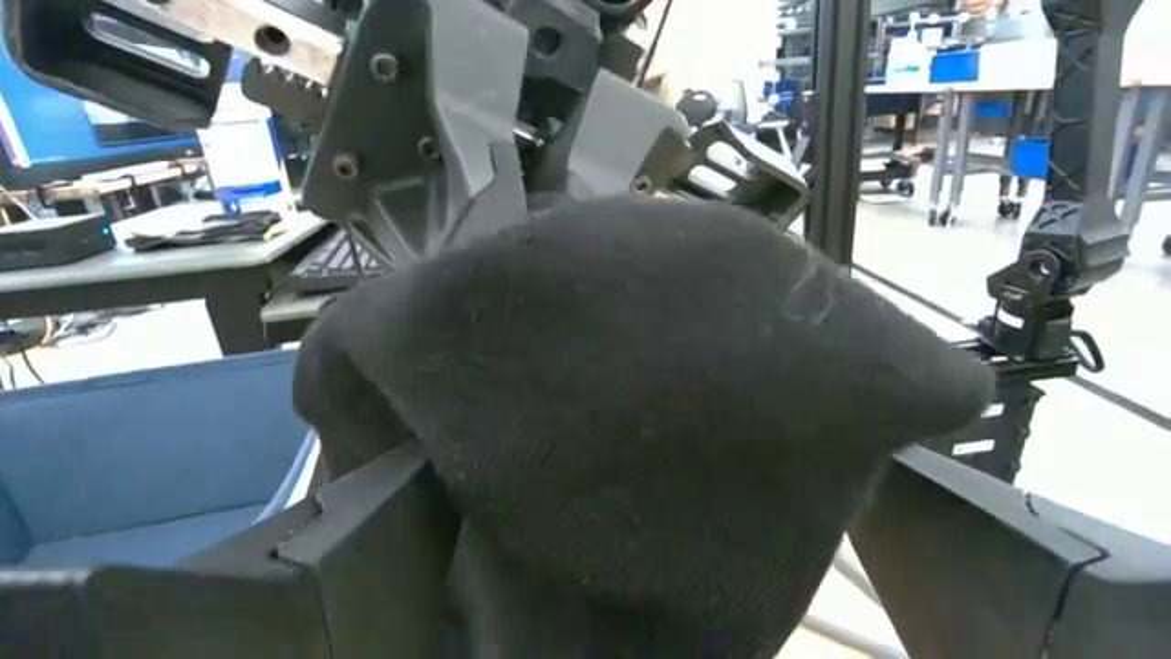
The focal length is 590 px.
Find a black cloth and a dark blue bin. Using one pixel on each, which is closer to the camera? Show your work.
Black cloth: pixel (661, 390), depth ≈ 7.2 cm
Dark blue bin: pixel (957, 63), depth ≈ 388.8 cm
Depths: 7.2 < 388.8
Closer: black cloth
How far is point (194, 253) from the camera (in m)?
0.837
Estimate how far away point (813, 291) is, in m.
0.072
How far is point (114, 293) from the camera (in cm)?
80.1
